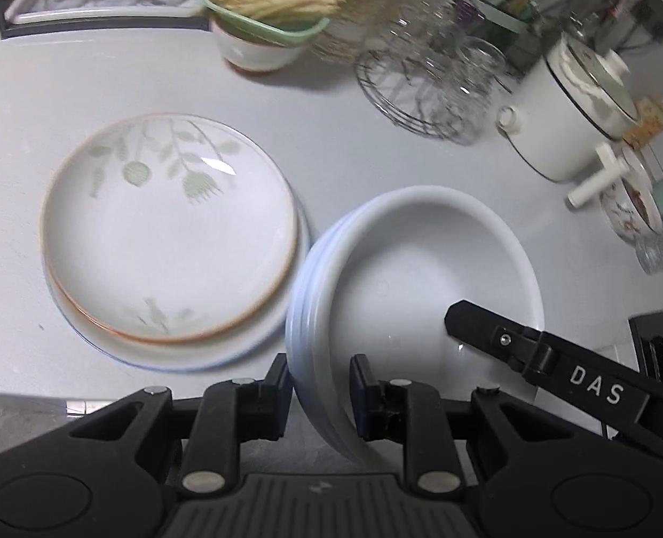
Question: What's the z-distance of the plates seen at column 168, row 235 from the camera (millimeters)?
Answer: 293 mm

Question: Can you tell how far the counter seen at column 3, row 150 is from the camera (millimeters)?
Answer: 271 mm

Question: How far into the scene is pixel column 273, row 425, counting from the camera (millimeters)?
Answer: 102 mm

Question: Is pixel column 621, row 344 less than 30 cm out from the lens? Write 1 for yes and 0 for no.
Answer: 0

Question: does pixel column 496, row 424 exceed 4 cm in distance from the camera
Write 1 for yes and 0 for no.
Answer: 1

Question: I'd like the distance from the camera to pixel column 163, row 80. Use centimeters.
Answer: 36.8 cm

